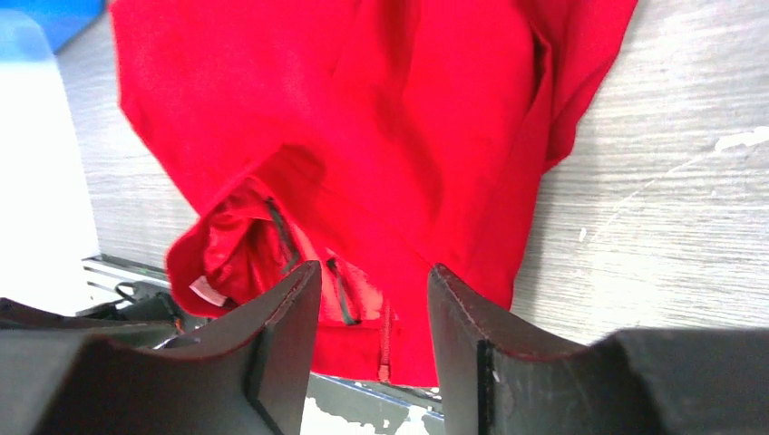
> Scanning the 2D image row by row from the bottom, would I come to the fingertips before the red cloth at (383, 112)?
Yes
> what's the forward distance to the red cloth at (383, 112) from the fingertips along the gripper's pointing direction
12.7 cm
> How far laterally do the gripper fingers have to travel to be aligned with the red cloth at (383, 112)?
Right by 0.6 cm
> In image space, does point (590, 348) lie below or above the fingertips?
Below
